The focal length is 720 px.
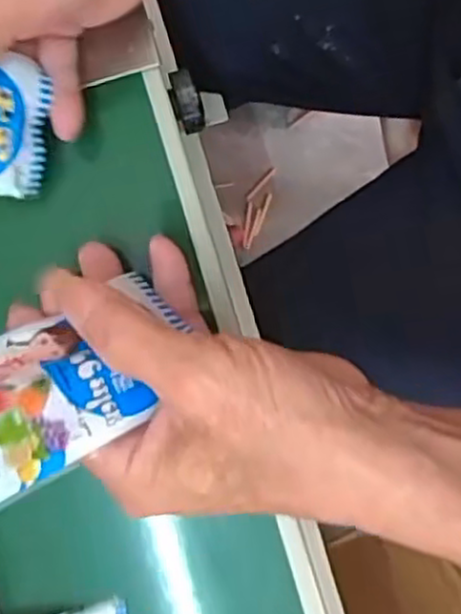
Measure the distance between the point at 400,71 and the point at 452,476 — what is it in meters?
0.335

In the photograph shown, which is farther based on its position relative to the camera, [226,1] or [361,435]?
[226,1]

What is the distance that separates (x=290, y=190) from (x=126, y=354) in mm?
782

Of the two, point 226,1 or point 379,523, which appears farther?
point 226,1

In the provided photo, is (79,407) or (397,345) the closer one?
(79,407)

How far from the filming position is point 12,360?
27.5 cm

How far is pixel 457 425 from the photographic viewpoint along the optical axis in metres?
0.285

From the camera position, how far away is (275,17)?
18.95 inches

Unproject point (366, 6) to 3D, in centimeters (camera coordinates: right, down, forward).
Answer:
(9.2, -20.2, 46.5)

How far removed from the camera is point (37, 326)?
0.290 m

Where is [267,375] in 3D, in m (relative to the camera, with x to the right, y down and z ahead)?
(0.012, 0.021, 0.250)

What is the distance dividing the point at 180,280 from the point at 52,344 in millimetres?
62

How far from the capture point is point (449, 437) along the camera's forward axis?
275 mm

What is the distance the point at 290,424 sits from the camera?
24.4 centimetres

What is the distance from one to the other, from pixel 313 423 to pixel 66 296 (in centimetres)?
10.0

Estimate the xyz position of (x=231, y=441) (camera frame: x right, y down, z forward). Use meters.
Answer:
(-0.001, 0.043, 0.249)

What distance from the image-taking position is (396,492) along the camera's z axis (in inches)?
10.06

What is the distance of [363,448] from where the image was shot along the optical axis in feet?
0.831

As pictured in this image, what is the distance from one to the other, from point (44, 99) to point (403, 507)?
0.212 metres

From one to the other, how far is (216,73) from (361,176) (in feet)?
1.735

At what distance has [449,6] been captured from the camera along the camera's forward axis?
44.0 centimetres
